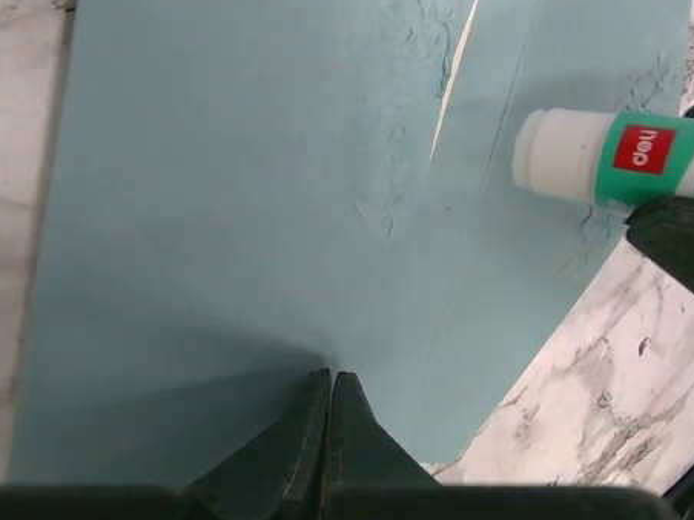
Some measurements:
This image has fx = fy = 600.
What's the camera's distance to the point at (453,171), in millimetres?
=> I'd estimate 162 millimetres.
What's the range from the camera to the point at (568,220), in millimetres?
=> 203 millimetres, roughly.
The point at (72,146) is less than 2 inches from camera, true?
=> no
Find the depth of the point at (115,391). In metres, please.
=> Close to 0.118 metres.
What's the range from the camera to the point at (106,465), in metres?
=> The point at (106,465) sits about 0.122 metres away.
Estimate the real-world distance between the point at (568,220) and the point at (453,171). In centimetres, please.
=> About 6.3 centimetres.
